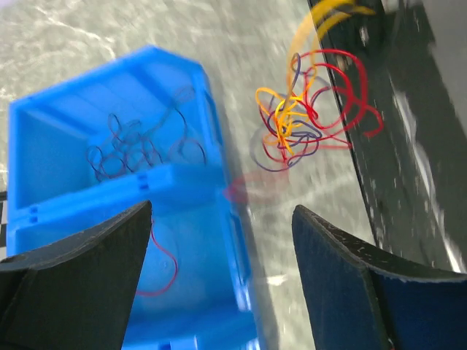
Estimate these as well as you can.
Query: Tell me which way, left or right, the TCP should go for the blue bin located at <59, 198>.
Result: The answer is left.
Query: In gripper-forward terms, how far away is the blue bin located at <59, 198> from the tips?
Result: About 3.5 inches.
